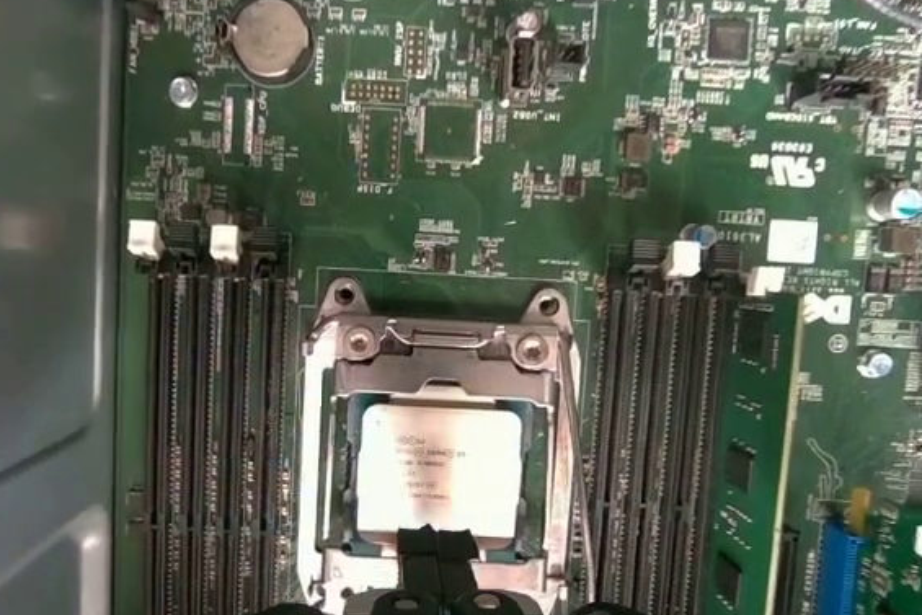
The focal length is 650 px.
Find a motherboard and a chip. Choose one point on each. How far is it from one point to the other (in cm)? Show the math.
Motherboard: at (524, 252), depth ≈ 18.1 cm
Chip: at (728, 31), depth ≈ 17.6 cm
Difference across the image ≈ 8.2 cm
Depth difference = 18.1 − 17.6 = 0.5 cm
Straight-line distance = √(difference across the image² + depth difference²) = √(8.2² + 0.5²) = 8.2 cm
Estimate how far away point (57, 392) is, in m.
0.16
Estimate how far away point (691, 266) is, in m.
0.16
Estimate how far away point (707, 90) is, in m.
0.18
